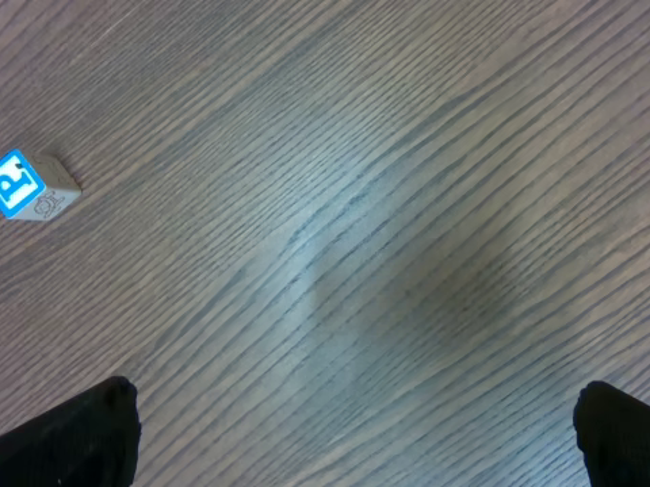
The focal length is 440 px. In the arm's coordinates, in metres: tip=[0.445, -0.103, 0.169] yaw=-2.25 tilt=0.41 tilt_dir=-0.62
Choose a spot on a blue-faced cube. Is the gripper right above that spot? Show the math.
Blue-faced cube: pixel (29, 187)
Where the gripper would land: (376, 293)
Error right in the picture ≈ -0.198 m
Error up in the picture ≈ 0.062 m
Picture right, in the arm's axes = (cos(yaw), sin(yaw)) = (cos(-2.25), sin(-2.25)) = (-0.628, -0.778)
Picture up, in the arm's axes = (-sin(yaw), cos(yaw)) = (0.778, -0.628)
Move = error right * picture right + error up * picture up = -0.198 * (-0.628, -0.778) + 0.062 * (0.778, -0.628) = (0.173, 0.115) m
Target = tip + move = (0.445, -0.103) + (0.173, 0.115) = (0.618, 0.012) m
Distance to move = sqrt(0.173^2 + 0.115^2) = 0.208 m
Lined up (within 0.02 m)? 0.208 >= 0.02, so no
